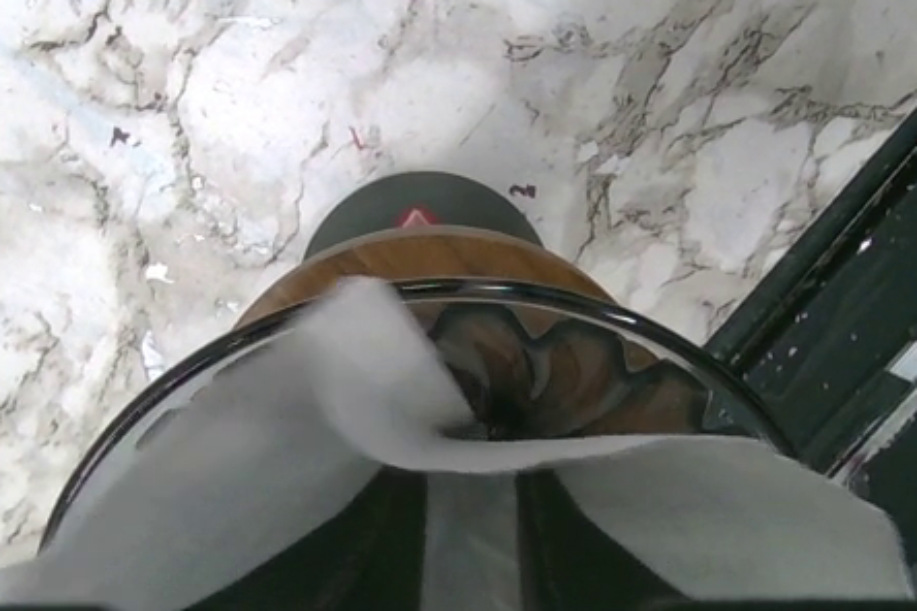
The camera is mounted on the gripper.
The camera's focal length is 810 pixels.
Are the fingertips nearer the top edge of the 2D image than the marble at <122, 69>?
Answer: No.
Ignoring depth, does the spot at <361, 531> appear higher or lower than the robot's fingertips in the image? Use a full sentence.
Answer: In the image, the spot at <361, 531> appears lower than the robot's fingertips.
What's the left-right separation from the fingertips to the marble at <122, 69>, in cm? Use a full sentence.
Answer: The side-to-side move that centers the gripper on the marble at <122, 69> is 11.9 centimetres to the left.
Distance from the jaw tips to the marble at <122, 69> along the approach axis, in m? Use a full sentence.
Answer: In the gripper's forward direction, the gap from the tips to the marble at <122, 69> measures 0.161 metres.
